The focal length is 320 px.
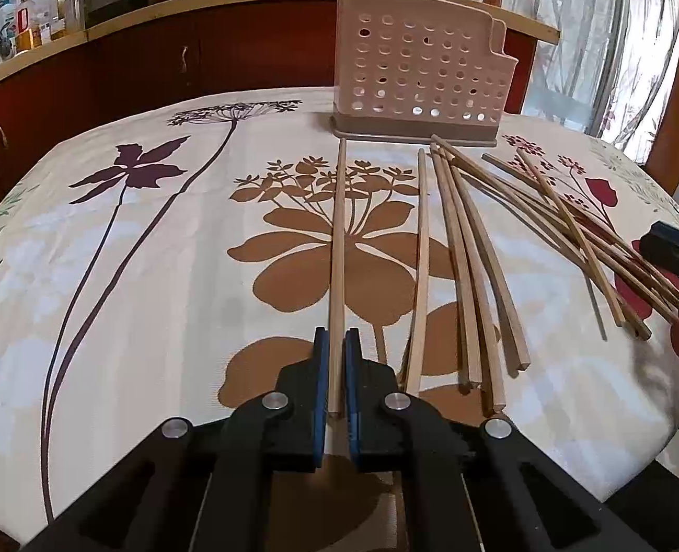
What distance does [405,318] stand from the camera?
5.77 inches

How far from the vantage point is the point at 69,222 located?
0.184 metres

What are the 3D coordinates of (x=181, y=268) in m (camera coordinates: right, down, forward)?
(-0.086, -0.003, 0.160)

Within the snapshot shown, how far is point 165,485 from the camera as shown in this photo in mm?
45

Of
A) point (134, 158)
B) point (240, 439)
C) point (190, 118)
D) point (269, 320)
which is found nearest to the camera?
point (240, 439)

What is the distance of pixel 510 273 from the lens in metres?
0.171

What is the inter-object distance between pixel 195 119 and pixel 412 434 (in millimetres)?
376

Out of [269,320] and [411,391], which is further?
[269,320]

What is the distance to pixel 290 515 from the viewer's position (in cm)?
8.7

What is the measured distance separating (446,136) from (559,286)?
19.3cm

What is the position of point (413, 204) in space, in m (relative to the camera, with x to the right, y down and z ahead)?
(0.051, -0.049, 0.213)

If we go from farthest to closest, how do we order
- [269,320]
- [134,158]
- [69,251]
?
[134,158]
[69,251]
[269,320]

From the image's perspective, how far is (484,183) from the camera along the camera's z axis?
0.795 ft

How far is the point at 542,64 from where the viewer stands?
1.015 meters

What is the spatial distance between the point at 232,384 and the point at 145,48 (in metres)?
0.802

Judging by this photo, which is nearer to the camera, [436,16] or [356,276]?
[356,276]

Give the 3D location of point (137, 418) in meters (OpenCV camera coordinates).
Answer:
(-0.082, 0.059, 0.103)

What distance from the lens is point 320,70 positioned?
562 mm

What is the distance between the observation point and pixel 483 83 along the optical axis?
9.72 inches

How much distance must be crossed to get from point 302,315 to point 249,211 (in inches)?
3.48

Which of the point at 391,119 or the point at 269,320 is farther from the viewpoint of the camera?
the point at 391,119

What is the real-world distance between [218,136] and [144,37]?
564mm

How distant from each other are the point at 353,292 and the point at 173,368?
91 mm
